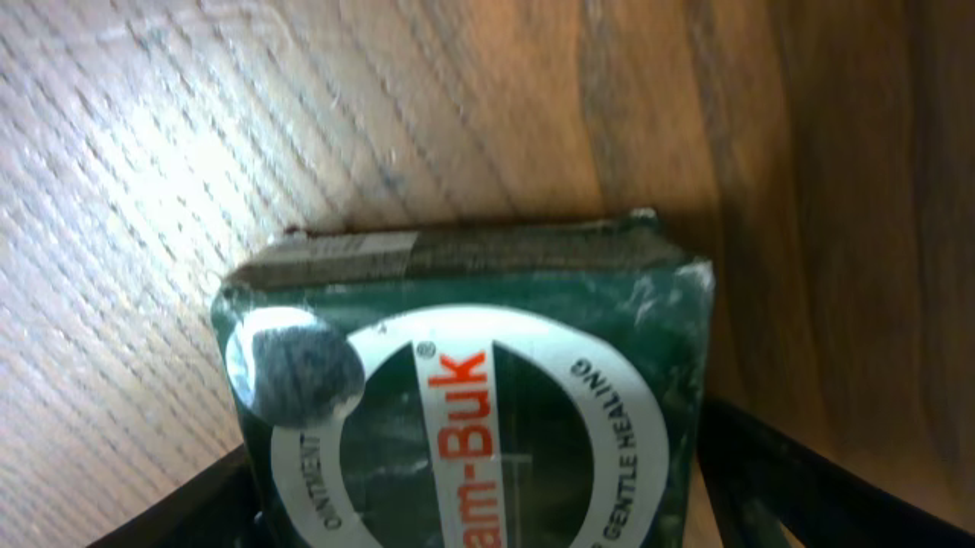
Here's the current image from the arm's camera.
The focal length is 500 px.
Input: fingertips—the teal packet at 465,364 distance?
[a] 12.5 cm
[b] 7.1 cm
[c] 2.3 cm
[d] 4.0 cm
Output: d
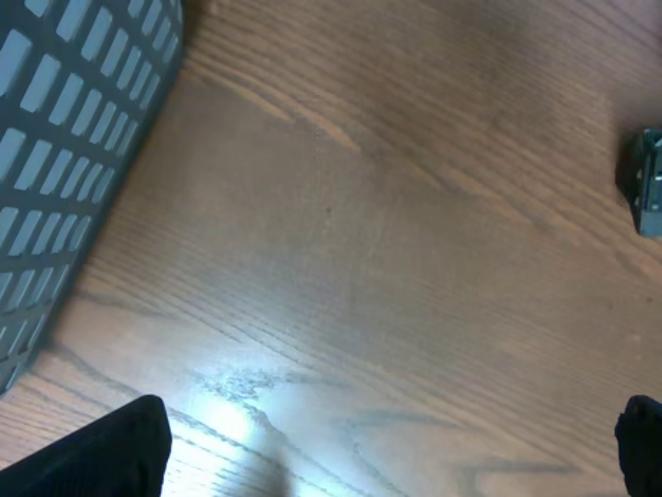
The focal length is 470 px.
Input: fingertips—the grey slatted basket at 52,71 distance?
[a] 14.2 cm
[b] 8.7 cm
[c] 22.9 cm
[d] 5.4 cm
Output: c
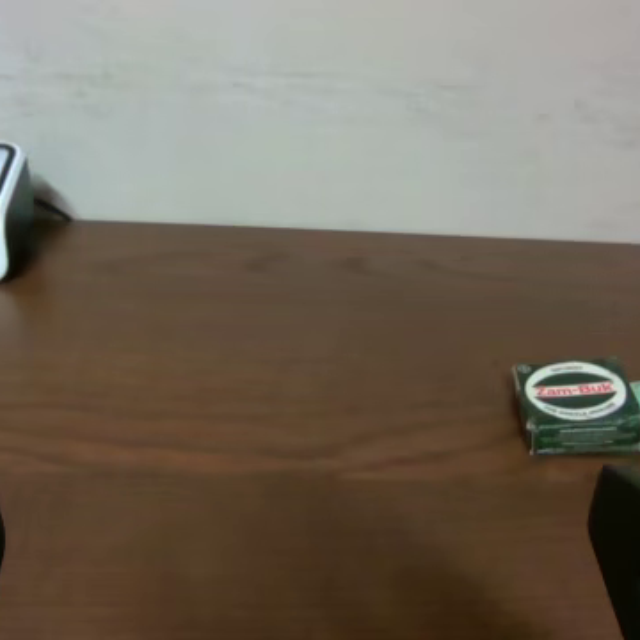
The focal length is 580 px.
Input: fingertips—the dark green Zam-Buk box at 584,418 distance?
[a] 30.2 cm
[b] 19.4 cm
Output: a
